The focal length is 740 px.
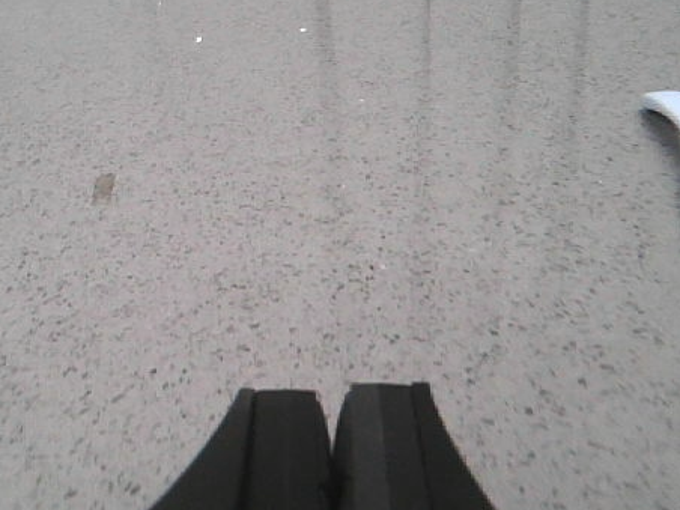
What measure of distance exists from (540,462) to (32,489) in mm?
140

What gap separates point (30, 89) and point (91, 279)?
23.0 centimetres

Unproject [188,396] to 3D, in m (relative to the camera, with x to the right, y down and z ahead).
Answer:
(-0.047, 0.044, 0.233)

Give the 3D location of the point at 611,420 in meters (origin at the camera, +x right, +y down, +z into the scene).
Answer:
(0.076, 0.046, 0.211)

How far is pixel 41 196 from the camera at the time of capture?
348 mm

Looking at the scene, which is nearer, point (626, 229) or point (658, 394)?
point (658, 394)

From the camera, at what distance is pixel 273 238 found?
30.1 cm

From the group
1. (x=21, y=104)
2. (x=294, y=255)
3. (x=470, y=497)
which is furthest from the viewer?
(x=21, y=104)

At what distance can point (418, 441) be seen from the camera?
91 mm

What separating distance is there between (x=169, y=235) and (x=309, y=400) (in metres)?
0.219

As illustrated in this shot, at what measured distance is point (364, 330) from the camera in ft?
0.823

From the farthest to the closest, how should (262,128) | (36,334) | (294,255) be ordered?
(262,128)
(294,255)
(36,334)

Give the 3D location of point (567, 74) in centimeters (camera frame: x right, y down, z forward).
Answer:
(12.4, -9.8, 40.7)

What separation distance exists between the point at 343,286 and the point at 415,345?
41mm

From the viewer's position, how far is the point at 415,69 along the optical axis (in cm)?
43.4

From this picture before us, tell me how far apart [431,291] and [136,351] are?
0.104m

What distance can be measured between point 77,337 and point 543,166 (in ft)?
0.670

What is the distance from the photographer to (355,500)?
0.081 meters

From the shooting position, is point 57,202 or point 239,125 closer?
point 57,202

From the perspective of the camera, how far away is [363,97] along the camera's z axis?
0.410 meters

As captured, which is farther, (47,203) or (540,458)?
(47,203)

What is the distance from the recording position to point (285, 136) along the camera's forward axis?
0.379m

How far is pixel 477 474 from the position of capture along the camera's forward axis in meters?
0.200
